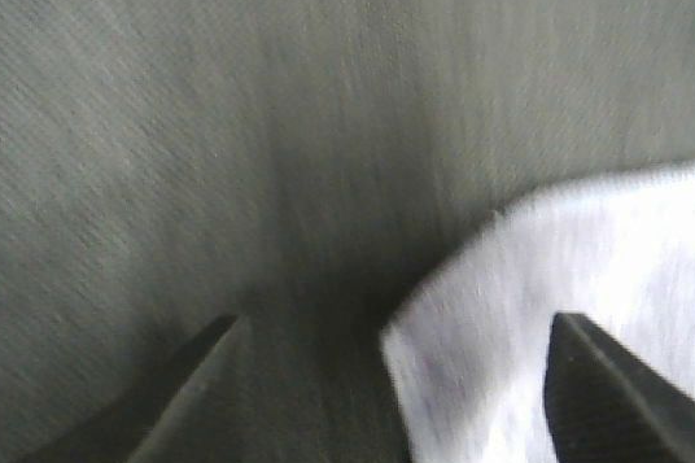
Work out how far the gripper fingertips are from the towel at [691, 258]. 3.5in.
